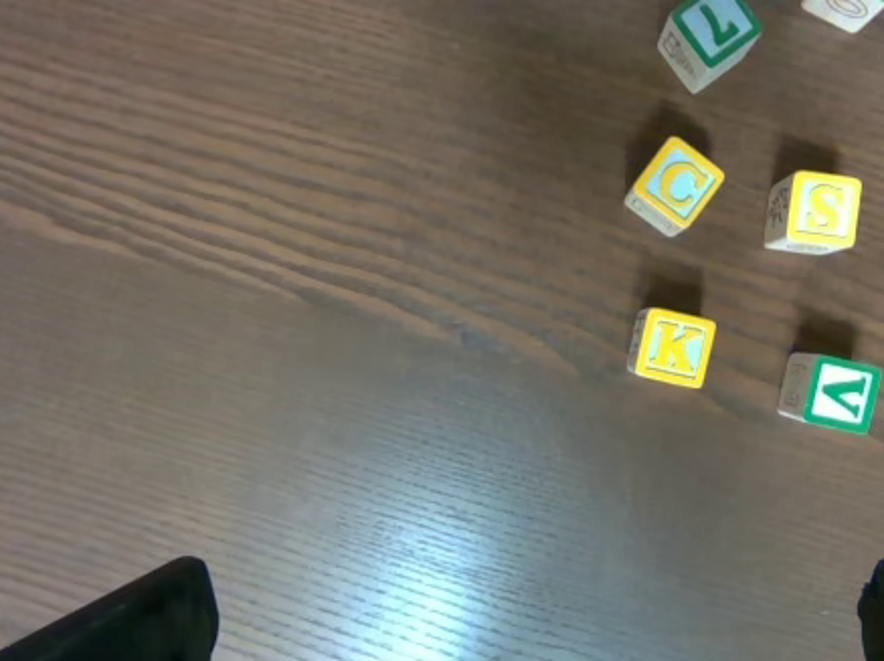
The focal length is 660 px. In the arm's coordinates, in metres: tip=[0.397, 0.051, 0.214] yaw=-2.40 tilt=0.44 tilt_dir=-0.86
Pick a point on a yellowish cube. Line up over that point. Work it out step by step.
Yellowish cube: at (674, 334)
Spot straight below the gripper: (523, 426)
Offset right in the image ~ 0.065 m
Offset up in the image ~ 0.045 m
Image right, in the arm's axes = (cos(yaw), sin(yaw)) = (cos(-2.40), sin(-2.40)) = (-0.737, -0.675)
Image up, in the arm's axes = (-sin(yaw), cos(yaw)) = (0.675, -0.737)
Move = offset right * image right + offset up * image up = 0.065 * (-0.737, -0.675) + 0.045 * (0.675, -0.737) = (-0.018, -0.077) m
Goal = tip + move = (0.397, 0.051) + (-0.018, -0.077) = (0.379, -0.026) m
Length of the move = sqrt((-0.018)**2 + (-0.077)**2) = 0.079 m
Lined up before moving (within 0.02 m)? 0.079 >= 0.02, so no
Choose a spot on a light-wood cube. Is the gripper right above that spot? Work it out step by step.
Light-wood cube: at (814, 211)
Spot straight below the gripper: (523, 426)
Offset right in the image ~ 0.124 m
Offset up in the image ~ 0.099 m
Image right, in the arm's axes = (cos(yaw), sin(yaw)) = (cos(-2.40), sin(-2.40)) = (-0.737, -0.675)
Image up, in the arm's axes = (-sin(yaw), cos(yaw)) = (0.675, -0.737)
Move = offset right * image right + offset up * image up = 0.124 * (-0.737, -0.675) + 0.099 * (0.675, -0.737) = (-0.025, -0.157) m
Goal = tip + move = (0.397, 0.051) + (-0.025, -0.157) = (0.372, -0.106) m
Length of the move = sqrt((-0.025)**2 + (-0.157)**2) = 0.159 m
Lined up (within 0.02 m)? 0.159 >= 0.02, so no
